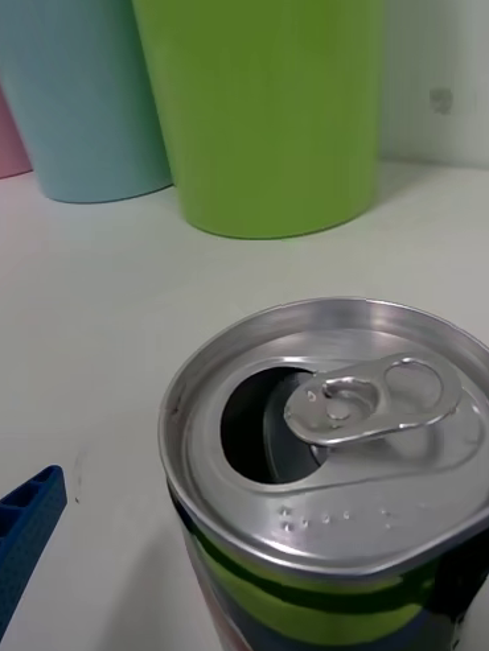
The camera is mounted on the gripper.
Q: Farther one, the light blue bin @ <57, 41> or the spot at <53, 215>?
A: spot at <53, 215>
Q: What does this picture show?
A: It shows an opened drink can on a white surface, with colourful containers standing behind it.
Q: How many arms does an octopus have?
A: An octopus has eight arms.
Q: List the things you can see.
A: Opened can, green, blue and pink containers, dark blue object
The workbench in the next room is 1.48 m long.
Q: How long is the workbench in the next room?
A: The workbench is 1.48 m long.
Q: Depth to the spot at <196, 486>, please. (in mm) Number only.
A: 70
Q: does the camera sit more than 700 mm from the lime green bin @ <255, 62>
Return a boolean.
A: False
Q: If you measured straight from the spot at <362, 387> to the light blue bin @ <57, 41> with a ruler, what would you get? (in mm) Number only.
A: 374
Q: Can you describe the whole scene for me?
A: An opened metal can with a silver top and a partly green side stands on a white surface. Behind it are a green container, a light blue one and a bit of a pink one, near a pale wall with a dark smudge. A dark blue object pokes in at the left edge.
